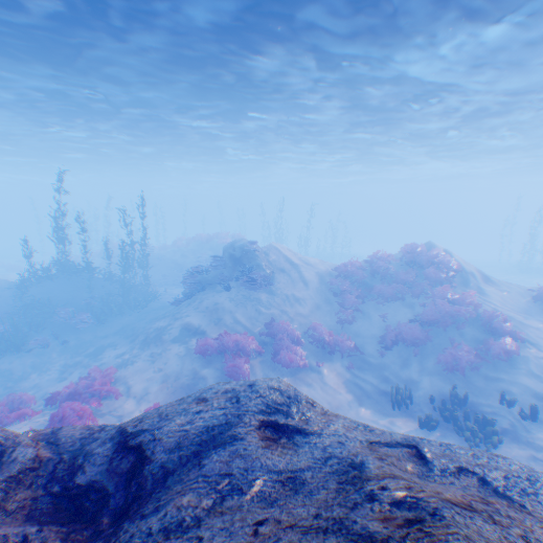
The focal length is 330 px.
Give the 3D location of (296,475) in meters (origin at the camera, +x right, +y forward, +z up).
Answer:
(0.30, 3.85, -2.46)

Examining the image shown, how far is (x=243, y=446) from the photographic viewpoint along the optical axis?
417 centimetres

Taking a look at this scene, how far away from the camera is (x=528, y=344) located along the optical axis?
44.7 ft

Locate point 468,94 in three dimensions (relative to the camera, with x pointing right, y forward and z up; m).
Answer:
(10.93, 19.07, 9.71)

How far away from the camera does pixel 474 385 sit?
12.3 m

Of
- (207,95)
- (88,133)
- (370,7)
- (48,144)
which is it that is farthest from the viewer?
(48,144)

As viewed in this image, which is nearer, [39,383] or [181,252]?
[39,383]

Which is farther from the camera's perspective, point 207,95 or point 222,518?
point 207,95

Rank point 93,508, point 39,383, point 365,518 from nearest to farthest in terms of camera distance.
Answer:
point 365,518 → point 93,508 → point 39,383

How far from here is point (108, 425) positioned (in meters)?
5.39

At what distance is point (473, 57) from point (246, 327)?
50.1 feet

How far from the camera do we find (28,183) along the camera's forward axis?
2933 inches

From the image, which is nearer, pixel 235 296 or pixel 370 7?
pixel 370 7

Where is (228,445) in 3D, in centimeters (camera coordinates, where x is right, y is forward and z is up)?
(-55, 421, -227)

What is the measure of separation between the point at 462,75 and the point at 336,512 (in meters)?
19.8

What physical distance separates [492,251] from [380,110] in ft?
169

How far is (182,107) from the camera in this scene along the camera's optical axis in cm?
2182

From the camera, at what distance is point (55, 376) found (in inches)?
613

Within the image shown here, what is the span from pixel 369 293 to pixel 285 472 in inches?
579

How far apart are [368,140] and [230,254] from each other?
62.4 ft

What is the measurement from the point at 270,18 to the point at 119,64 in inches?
305

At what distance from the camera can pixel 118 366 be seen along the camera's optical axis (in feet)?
47.6

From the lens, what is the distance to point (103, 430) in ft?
15.9
